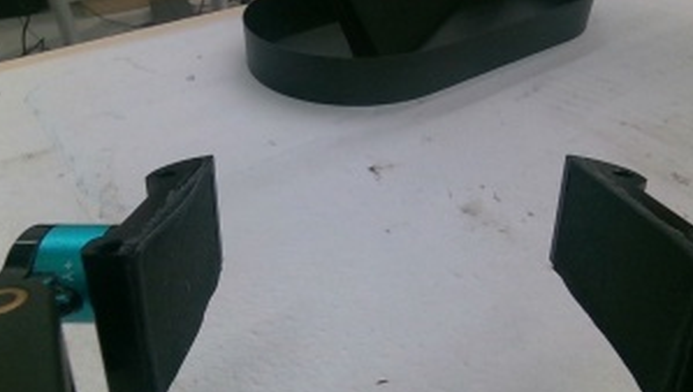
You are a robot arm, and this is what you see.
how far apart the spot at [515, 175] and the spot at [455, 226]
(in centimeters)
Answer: I'd say 5.1 cm.
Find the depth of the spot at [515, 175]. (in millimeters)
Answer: It's about 244 mm away.
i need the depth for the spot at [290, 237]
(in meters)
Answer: Maybe 0.211 m.
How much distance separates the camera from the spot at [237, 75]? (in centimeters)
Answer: About 33.5 cm from the camera.
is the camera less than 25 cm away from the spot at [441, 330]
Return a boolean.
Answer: True
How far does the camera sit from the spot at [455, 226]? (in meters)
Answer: Its depth is about 0.216 m.
